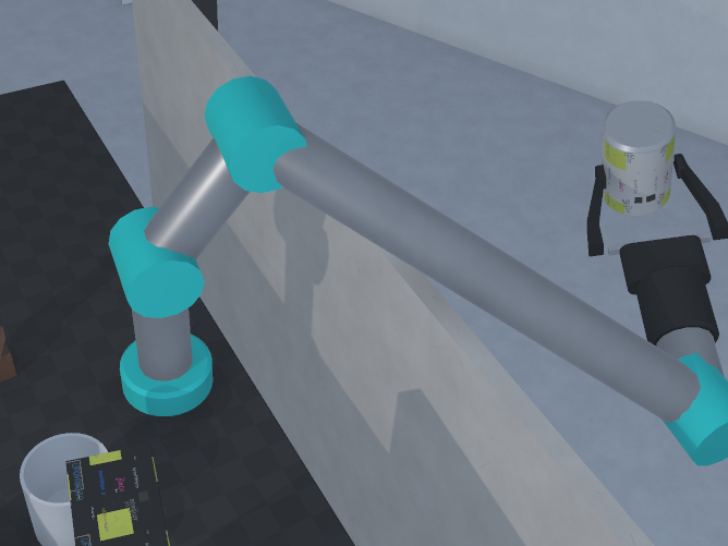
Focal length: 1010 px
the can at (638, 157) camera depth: 1017 millimetres
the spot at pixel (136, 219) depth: 890 millimetres
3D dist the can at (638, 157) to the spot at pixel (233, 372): 466 millimetres
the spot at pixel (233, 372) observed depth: 1033 millimetres
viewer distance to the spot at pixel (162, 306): 888 millimetres
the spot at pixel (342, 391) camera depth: 1124 millimetres
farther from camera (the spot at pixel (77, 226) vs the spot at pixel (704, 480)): the spot at pixel (704, 480)
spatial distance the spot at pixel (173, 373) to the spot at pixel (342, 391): 224 millimetres
